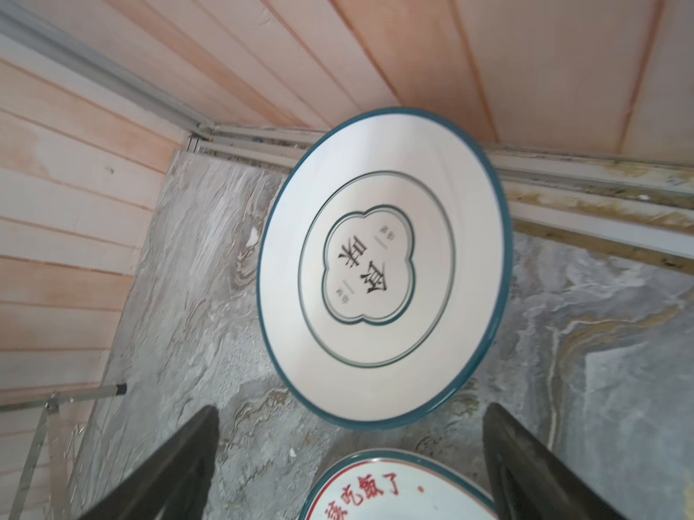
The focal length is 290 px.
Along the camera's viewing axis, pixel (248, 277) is 12.2 inches out.
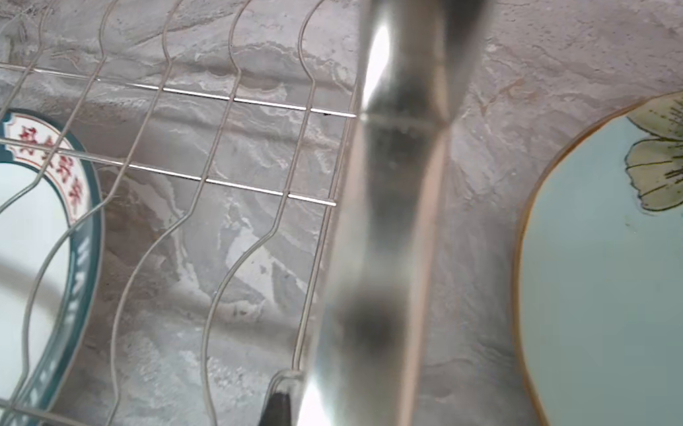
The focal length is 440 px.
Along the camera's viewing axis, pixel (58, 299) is 8.0 inches out.
